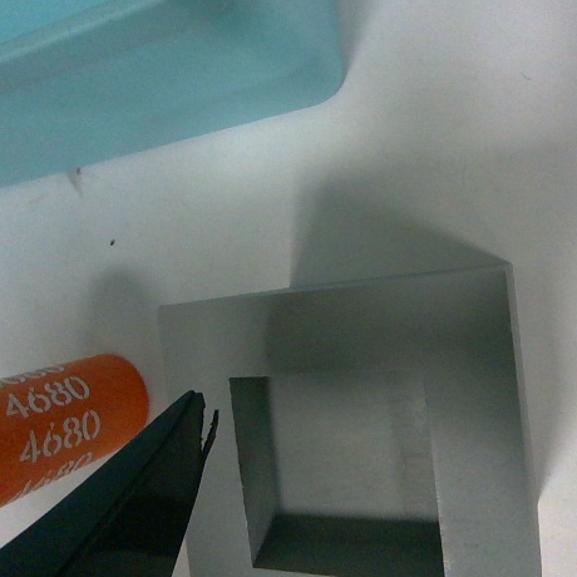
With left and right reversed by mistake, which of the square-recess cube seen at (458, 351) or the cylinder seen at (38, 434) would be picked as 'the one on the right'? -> the cylinder
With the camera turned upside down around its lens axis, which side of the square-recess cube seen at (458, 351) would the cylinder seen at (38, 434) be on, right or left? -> right
